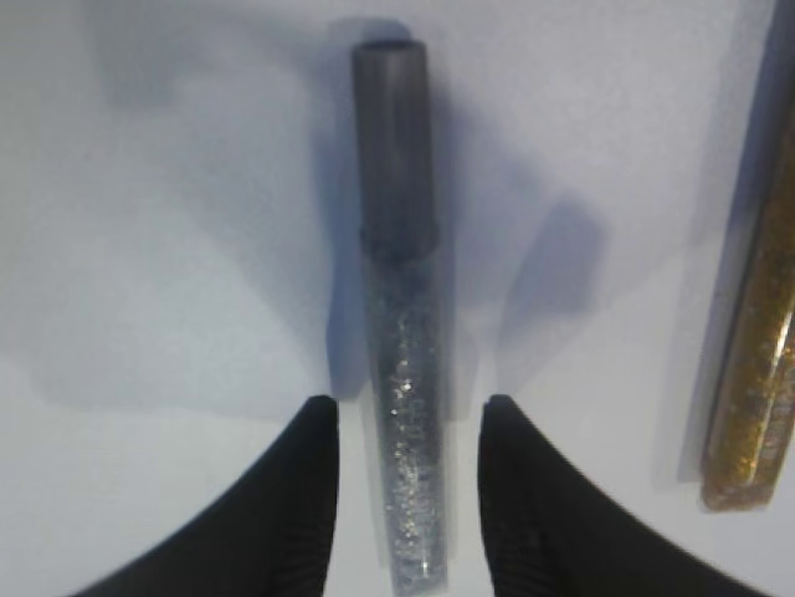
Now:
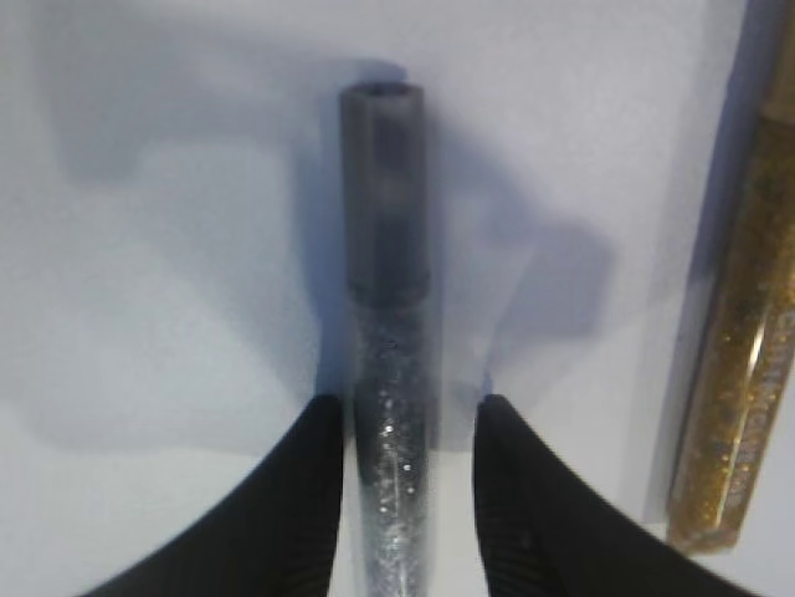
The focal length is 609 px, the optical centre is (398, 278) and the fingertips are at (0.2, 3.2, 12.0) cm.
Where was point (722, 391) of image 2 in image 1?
[758, 343]
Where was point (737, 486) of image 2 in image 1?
[772, 440]
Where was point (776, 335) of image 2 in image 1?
out of view
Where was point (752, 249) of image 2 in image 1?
[789, 201]
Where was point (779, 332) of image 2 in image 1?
out of view
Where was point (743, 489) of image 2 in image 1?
[778, 443]
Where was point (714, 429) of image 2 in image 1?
[750, 383]
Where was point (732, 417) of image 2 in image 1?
[768, 369]
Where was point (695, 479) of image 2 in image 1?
[730, 434]
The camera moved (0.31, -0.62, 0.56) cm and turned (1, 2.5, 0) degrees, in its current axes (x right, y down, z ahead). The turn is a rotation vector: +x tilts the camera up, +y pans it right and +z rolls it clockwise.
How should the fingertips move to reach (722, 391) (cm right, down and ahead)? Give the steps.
Match in image 1: (758, 343)
Lens distortion: small
Corrected for the turn = (758, 343) rotated by (-1, -2.5, 0) degrees = (724, 352)
Parallax in y = 352 − 391 = -39 px
Pixels from centre = 352 − 278 = 74 px
Depth = (focal length × move down − pixels from centre × move ahead) ÷ parallax = (609 × (-0.62) − 74 × 0.56) ÷ (-39) = (-377.58 − 41.44) ÷ (-39) = -419.02 ÷ (-39) = 10.7 cm
Right of the camera = (x − centre x) × depth ÷ focal length = (722 − 398) × 10.7 ÷ 609 = 5.7 cm
Down from the camera = (y − centre y) × depth ÷ focal length = (391 − 278) × 10.7 ÷ 609 = 2.0 cm
From the fingertips = (right, down, depth) − fingertips = (5.7, 2.0, 10.7) − (0.2, 3.2, 12.0) = (5.5, -1.2, -1.3) cm
Between the fingers? no
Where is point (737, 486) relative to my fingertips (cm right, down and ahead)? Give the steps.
Match in image 1: (772, 440)
Lens distortion: small
Corrected for the turn = (772, 440) rotated by (-1, -2.5, 0) degrees = (738, 447)
Parallax in y = 447 − 486 = -39 px
Pixels from centre = 447 − 278 = 169 px
Depth = (focal length × move down − pixels from centre × move ahead) ÷ parallax = (609 × (-0.62) − 169 × 0.56) ÷ (-39) = (-377.58 − 94.64) ÷ (-39) = -472.22 ÷ (-39) = 12.1 cm
Right of the camera = (x − centre x) × depth ÷ focal length = (737 − 398) × 12.1 ÷ 609 = 6.7 cm
Down from the camera = (y − centre y) × depth ÷ focal length = (486 − 278) × 12.1 ÷ 609 = 4.1 cm
From the fingertips = (right, down, depth) − fingertips = (6.7, 4.1, 12.1) − (0.2, 3.2, 12.0) = (6.5, 0.9, 0.1) cm
Between the fingers? no
